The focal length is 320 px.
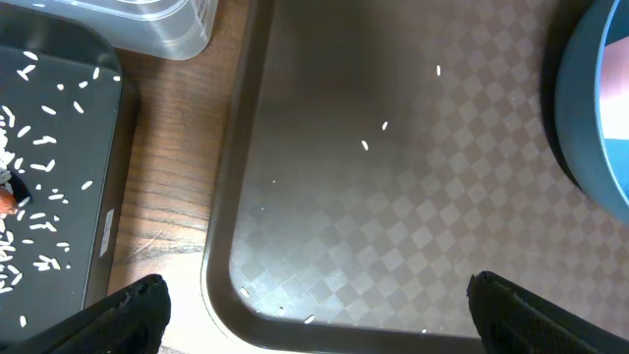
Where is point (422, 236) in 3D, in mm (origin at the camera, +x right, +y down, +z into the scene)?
(69, 39, 211)

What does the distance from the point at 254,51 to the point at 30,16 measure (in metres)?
0.10

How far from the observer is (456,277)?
0.22 metres

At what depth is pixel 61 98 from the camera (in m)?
0.17

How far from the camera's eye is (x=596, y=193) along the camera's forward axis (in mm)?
201

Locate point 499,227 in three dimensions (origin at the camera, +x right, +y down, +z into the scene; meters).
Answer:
(0.127, 0.035, 0.221)

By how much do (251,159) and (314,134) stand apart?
0.134 ft

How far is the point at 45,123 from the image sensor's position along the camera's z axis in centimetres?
16.9

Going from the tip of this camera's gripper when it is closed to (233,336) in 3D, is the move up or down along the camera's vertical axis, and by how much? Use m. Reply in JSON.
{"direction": "down", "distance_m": 0.056}

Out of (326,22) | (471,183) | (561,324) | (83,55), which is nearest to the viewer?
(561,324)

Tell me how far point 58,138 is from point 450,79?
235mm

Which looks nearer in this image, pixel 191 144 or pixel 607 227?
pixel 191 144

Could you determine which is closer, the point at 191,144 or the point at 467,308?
the point at 191,144

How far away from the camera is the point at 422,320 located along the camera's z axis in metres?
0.21

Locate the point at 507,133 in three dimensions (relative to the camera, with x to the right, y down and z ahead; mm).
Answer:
(131, -31, 219)

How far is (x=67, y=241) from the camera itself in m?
0.17

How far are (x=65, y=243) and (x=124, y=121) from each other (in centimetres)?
7.9

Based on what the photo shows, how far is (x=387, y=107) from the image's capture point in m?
0.20

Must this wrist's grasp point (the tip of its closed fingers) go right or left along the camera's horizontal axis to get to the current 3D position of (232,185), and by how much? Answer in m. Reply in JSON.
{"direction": "left", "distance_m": 0.049}

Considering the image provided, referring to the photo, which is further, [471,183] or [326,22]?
[471,183]

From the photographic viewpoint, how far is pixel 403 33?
203mm

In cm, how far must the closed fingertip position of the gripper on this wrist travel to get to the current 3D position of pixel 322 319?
12.0

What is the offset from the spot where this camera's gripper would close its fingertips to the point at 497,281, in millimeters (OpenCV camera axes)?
(48, -7, -13)

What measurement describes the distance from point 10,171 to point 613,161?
0.39m

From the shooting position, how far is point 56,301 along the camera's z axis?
0.17 meters

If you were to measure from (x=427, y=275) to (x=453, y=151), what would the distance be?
8.5 centimetres

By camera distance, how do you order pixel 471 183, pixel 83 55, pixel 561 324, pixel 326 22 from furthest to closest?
pixel 471 183 → pixel 326 22 → pixel 83 55 → pixel 561 324
